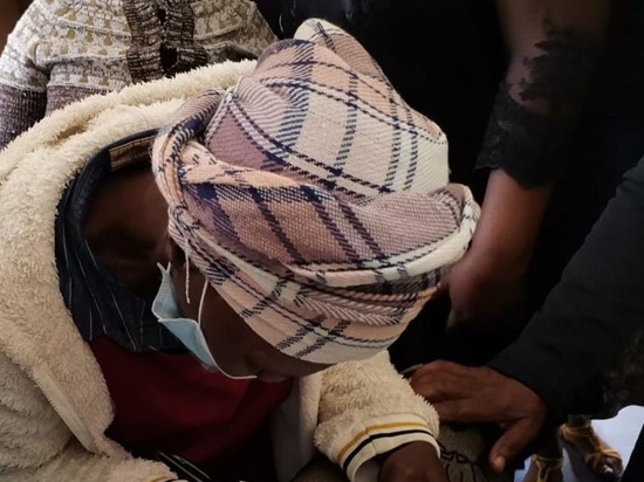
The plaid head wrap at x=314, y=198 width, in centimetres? 22.8 centimetres.
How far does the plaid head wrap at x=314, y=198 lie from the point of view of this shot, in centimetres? 74.4 centimetres.
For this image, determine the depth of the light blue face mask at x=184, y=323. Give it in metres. 0.895 metres.
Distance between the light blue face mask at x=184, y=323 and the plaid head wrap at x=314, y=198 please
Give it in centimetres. 20.5 centimetres.
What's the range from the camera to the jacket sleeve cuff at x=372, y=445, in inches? 40.1 inches.
